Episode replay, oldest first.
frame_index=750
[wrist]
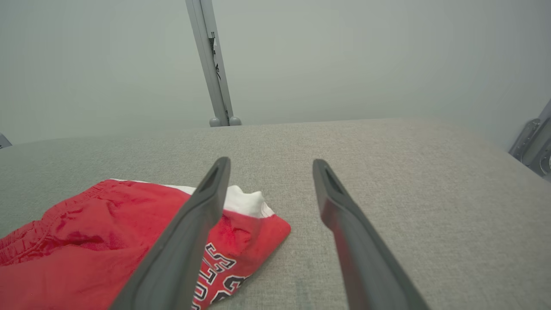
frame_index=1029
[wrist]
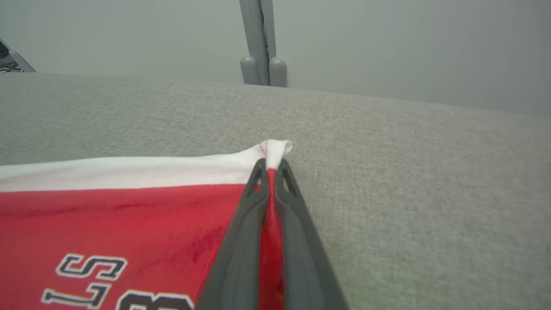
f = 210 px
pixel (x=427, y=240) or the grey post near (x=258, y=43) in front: pixel (x=427, y=240)
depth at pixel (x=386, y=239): 10.9 centimeters
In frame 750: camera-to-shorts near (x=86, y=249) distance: 14.7 centimeters
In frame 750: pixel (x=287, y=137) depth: 36.0 centimeters
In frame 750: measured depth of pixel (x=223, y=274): 15.7 centimeters
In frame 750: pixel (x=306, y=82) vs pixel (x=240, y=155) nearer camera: pixel (x=240, y=155)
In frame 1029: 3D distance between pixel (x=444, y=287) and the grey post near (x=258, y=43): 46.0 centimeters
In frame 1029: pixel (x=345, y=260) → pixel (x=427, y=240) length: 4.7 centimeters
